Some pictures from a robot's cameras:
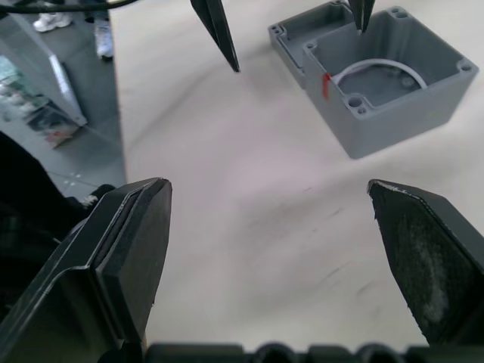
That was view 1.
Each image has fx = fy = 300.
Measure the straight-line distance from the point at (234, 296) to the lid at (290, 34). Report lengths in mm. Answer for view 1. Close to 218 millimeters.
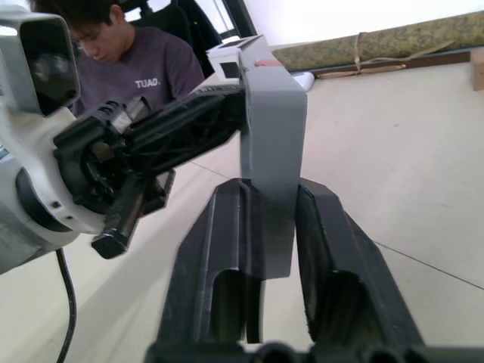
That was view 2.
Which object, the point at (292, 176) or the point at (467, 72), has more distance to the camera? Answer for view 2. The point at (467, 72), by depth.
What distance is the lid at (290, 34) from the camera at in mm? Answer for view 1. About 256 millimeters from the camera.
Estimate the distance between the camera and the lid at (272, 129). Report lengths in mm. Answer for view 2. Maybe 83 millimeters.
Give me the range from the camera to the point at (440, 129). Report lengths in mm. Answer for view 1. 184 millimeters, roughly.
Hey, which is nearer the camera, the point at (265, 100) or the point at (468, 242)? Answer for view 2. The point at (265, 100), it seems.
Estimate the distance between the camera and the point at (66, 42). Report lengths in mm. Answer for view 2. About 138 millimeters.
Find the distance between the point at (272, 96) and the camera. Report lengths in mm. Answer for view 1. Somewhere near 232 millimeters.
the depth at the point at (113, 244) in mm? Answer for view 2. 112 millimeters or so.
